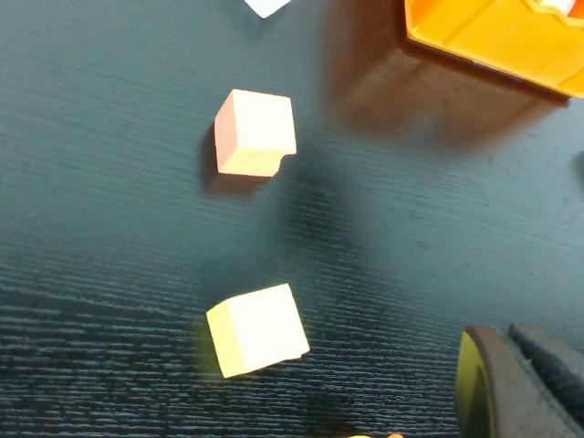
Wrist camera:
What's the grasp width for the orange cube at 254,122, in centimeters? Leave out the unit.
5.2
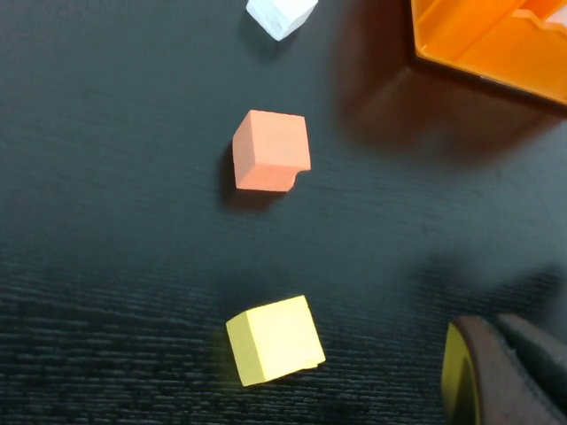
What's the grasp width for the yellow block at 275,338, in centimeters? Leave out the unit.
4.8
